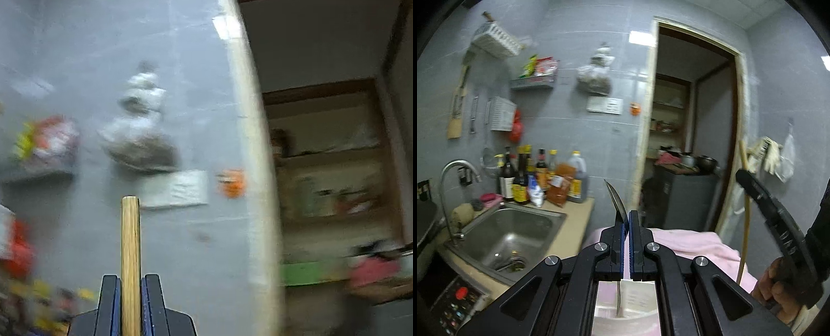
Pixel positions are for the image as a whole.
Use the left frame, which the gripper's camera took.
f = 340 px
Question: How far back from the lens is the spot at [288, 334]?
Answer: 182.7 cm.

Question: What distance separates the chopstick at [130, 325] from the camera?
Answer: 9.8 cm or so.

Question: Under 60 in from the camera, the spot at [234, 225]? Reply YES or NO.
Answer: YES

